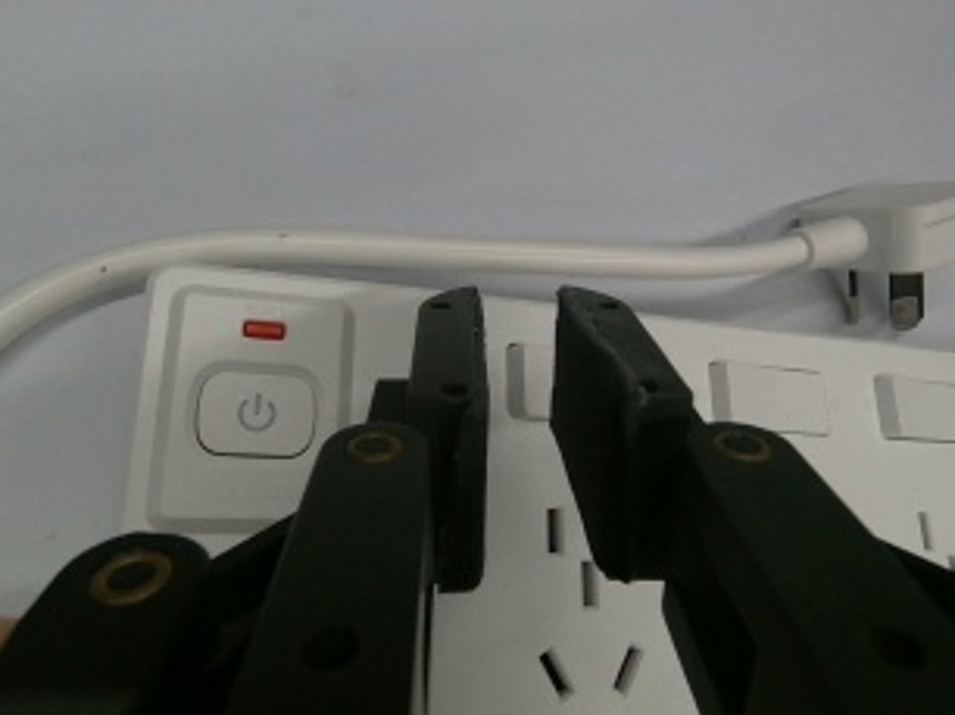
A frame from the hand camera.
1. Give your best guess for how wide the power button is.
Roughly 1.8 cm.
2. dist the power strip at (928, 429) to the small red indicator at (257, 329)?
About 14.2 cm.
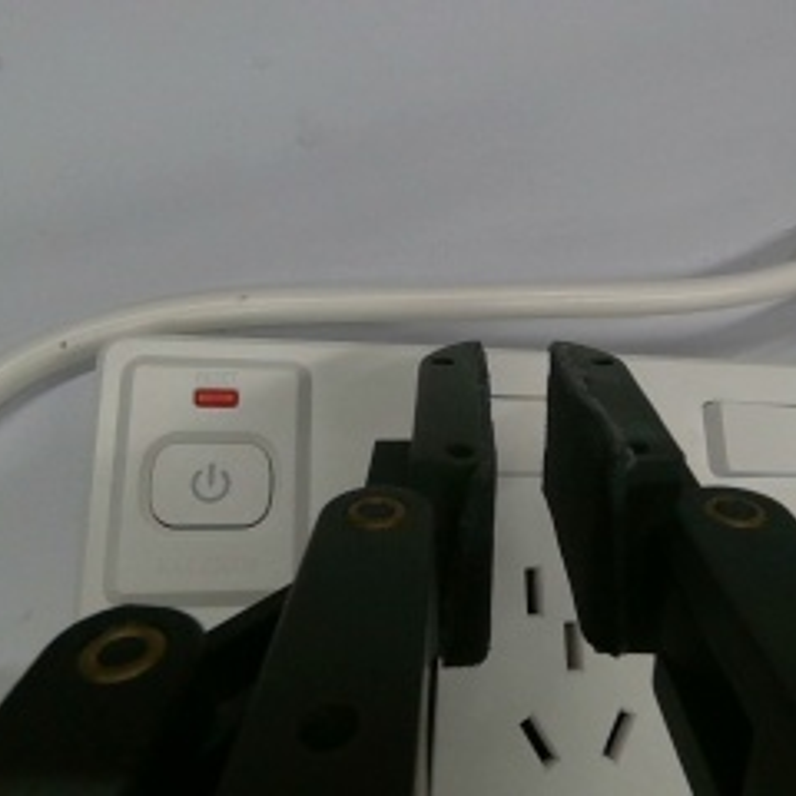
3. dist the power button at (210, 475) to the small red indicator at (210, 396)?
About 1.3 cm.
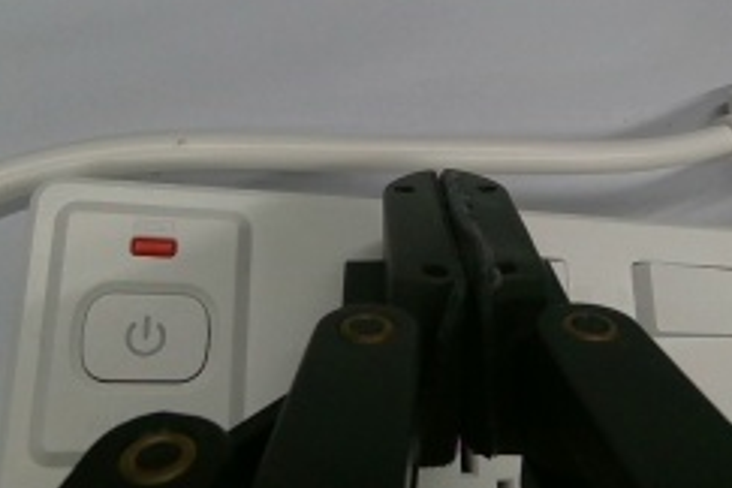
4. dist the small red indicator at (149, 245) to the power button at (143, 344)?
About 1.5 cm.
